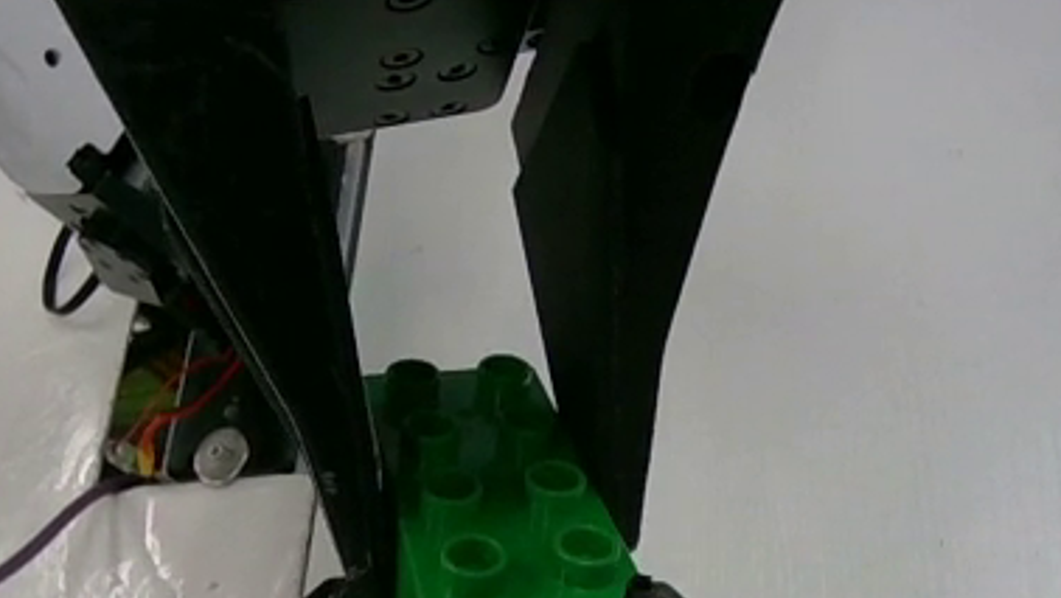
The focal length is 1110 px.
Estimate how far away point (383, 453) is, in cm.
17.4
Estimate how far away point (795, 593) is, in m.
0.41
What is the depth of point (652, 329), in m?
0.16
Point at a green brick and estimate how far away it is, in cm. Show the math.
Pixel: (512, 562)
Edges: (399, 545), (607, 516)
Apparent size = √((607 - 399)² + (545 - 516)²) = 210 px
Actual size ≈ 3.1 cm
Distance = focal length × actual size / apparent size = 1110 × 3.1 / 210 = 16.4 cm
